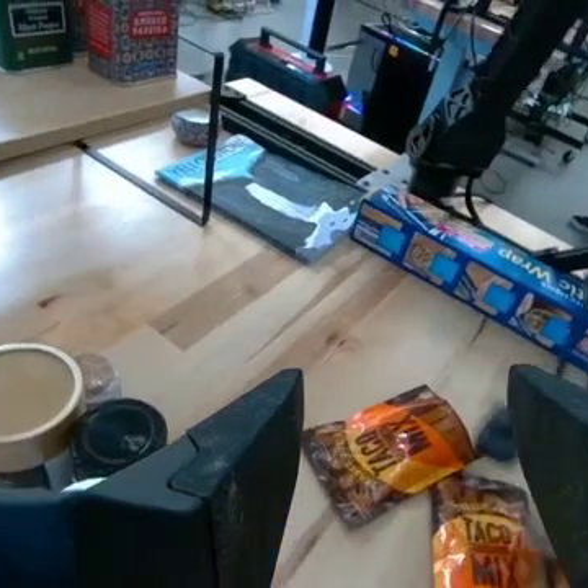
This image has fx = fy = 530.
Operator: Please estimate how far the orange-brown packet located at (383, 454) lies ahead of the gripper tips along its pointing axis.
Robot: ~23.0 cm
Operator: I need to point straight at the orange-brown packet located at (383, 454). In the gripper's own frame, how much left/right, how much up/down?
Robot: 1.2 cm right, 18.6 cm down
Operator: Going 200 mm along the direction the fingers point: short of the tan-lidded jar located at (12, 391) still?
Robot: no
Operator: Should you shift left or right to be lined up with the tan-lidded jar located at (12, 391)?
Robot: left
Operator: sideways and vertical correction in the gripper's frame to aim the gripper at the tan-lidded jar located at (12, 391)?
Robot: 17.0 cm left, 7.0 cm down
